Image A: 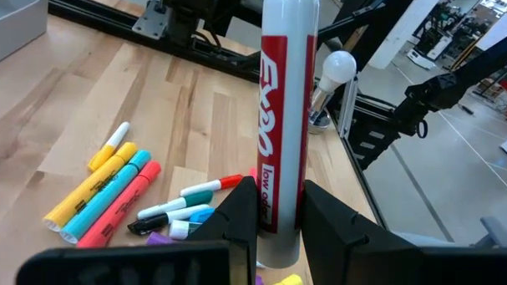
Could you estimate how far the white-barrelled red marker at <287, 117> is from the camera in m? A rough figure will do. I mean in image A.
0.08 metres
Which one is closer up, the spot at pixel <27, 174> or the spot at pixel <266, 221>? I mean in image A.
the spot at pixel <266, 221>
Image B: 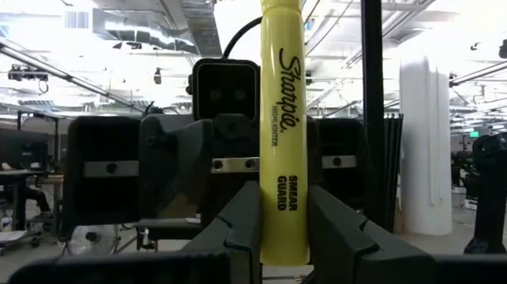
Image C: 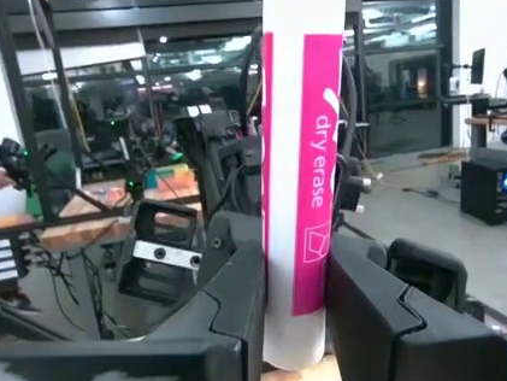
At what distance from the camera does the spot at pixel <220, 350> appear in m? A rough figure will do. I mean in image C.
0.04 metres
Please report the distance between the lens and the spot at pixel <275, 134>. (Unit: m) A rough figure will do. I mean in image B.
0.10 metres
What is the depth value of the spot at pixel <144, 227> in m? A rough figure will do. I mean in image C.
0.22 metres
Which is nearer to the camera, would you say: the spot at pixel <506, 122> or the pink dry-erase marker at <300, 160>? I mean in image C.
the pink dry-erase marker at <300, 160>
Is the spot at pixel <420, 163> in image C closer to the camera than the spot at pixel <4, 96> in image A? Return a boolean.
false
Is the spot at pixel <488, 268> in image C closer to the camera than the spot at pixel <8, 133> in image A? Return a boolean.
false
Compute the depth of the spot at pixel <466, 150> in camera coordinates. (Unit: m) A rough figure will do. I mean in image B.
4.74 metres
